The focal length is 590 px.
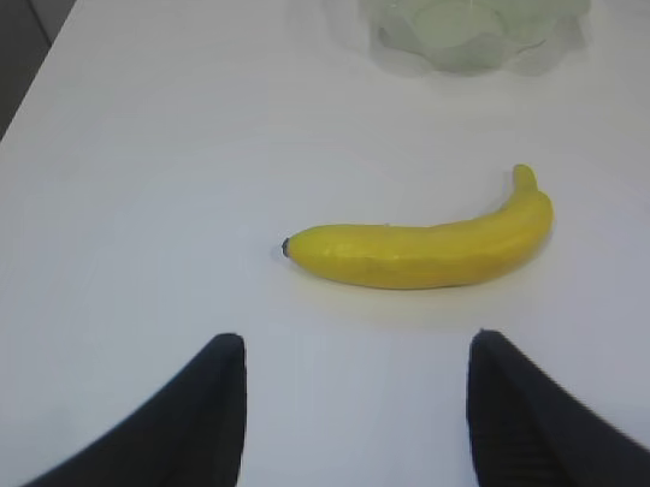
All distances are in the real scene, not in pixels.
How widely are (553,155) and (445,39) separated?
162 millimetres

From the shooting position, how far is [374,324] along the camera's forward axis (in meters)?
0.38

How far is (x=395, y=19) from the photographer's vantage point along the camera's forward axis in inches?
19.84

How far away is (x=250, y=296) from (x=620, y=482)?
33.9cm

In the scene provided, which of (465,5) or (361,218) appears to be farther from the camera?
(465,5)

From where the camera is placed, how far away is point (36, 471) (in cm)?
33.6

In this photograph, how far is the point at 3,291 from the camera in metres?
0.40

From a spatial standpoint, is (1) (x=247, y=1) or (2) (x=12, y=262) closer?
(2) (x=12, y=262)

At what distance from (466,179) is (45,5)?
0.74 meters

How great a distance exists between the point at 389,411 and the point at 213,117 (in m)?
0.28

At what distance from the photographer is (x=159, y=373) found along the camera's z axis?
1.204 feet

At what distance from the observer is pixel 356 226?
38.8 centimetres

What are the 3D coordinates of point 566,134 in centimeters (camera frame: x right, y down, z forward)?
(19.9, -9.0, 48.0)

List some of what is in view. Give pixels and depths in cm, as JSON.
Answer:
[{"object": "worktop", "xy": [176, 130], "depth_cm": 48.9}]

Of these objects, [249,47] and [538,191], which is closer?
[538,191]

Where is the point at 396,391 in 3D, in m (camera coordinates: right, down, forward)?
(0.043, 0.089, 0.358)

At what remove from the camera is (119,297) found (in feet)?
1.31

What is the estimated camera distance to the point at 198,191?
1.477 feet
